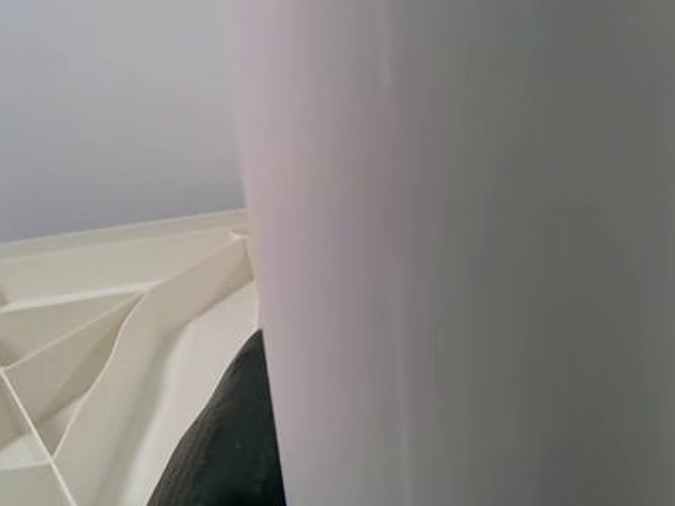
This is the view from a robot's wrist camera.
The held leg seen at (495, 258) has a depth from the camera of 2.0 in.
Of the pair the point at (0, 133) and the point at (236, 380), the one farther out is the point at (0, 133).
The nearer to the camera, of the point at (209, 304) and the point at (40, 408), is the point at (40, 408).
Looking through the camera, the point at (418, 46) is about 1.8 in away.
